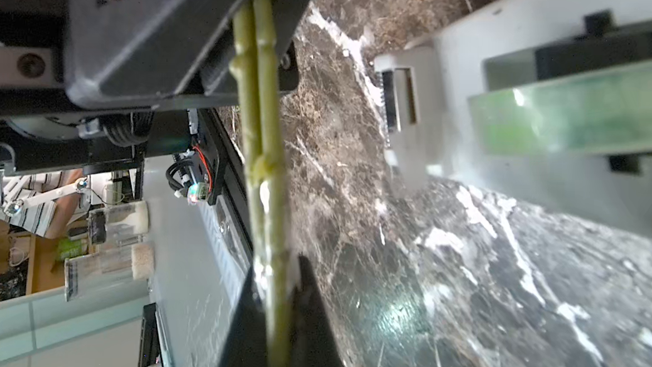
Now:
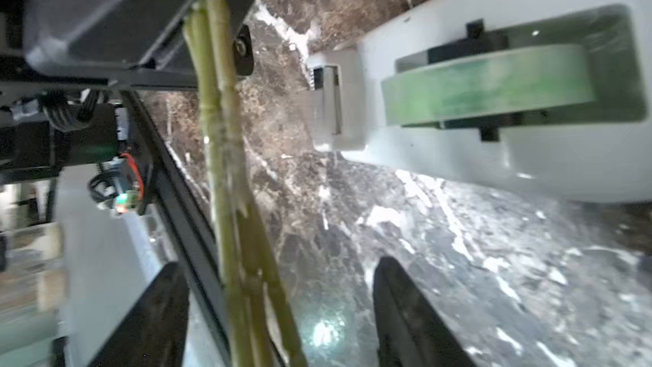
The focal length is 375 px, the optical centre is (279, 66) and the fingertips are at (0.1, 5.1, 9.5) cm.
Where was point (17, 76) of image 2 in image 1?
[69, 107]
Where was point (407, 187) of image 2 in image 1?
[469, 212]
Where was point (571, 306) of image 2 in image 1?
out of view
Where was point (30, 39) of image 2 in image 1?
[69, 77]
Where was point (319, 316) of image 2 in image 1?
[378, 330]
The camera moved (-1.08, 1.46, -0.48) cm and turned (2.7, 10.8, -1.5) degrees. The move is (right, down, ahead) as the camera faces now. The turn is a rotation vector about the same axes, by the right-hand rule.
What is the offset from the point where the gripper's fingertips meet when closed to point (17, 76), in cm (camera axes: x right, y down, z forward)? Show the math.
Match in image 1: (69, 107)
Lens distortion: small
With the camera's turn undone = (69, 107) rotated by (-2.7, -10.8, 1.5) degrees = (-40, 125)
Parallax in x = -40 - 17 = -57 px
Pixels from centre = -40 - 279 = -319 px
Depth = (focal length * move right - pixels from centre * move ahead) / parallax = (375 * (-1.08) - (-319) * (-0.48)) / (-57) = (-405 - 153.12) / (-57) = -558.12 / (-57) = 9.8 cm
Right of the camera = (x - centre x) * depth / focal length = (17 - 279) * 9.8 / 375 = -6.8 cm
Down from the camera = (y - centre y) * depth / focal length = (76 - 66) * 9.8 / 375 = 0.3 cm
From the fingertips = (right, down, depth) - fingertips = (-6.8, 0.3, 9.8) - (0.1, 5.1, 9.5) = (-6.9, -4.8, 0.3) cm
Between the fingers? no
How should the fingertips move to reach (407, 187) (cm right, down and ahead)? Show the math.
Match in image 1: (469, 212)
Lens distortion: small
With the camera's turn undone = (469, 212) rotated by (-2.7, -10.8, 1.5) degrees = (386, 225)
Parallax in y = 225 - 187 = 38 px
Pixels from centre = 225 - 66 = 159 px
Depth = (focal length * move down - pixels from centre * move ahead) / parallax = (375 * 1.46 - 159 * (-0.48)) / 38 = (547.5 - (-76.32)) / 38 = 623.82 / 38 = 16.4 cm
Right of the camera ≈ 5.6 cm
Down from the camera ≈ 4.9 cm
From the fingertips = (right, down, depth) - fingertips = (5.6, 4.9, 16.4) - (0.1, 5.1, 9.5) = (5.5, -0.2, 6.9) cm
Between the fingers? no
